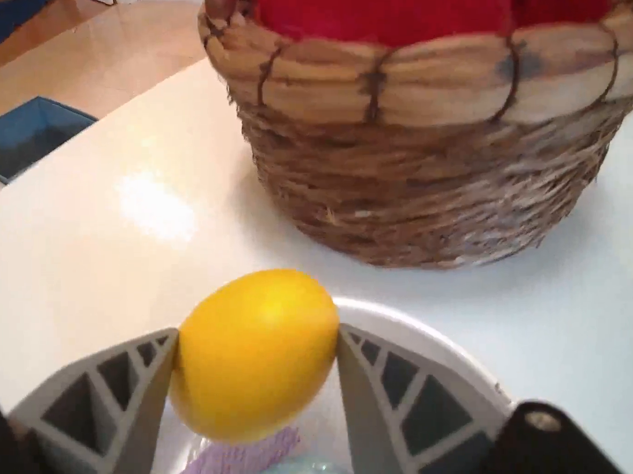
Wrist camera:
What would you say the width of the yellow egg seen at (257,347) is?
My estimate is 41mm.
